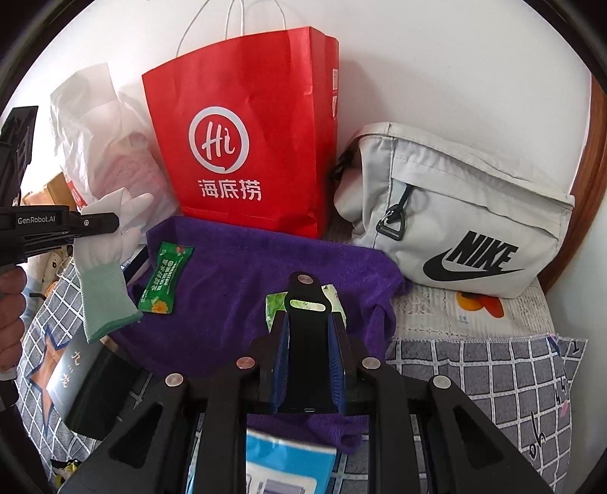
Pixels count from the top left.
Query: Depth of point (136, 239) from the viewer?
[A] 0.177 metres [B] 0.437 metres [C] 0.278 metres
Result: [A]
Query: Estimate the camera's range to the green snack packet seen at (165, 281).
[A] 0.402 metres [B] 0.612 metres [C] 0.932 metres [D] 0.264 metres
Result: [D]
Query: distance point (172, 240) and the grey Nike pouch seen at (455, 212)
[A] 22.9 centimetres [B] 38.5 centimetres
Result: [B]
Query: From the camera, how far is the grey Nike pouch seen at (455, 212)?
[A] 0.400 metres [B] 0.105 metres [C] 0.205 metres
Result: [C]
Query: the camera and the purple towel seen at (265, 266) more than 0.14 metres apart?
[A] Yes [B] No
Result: [A]
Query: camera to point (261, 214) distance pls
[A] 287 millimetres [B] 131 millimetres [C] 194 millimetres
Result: [A]
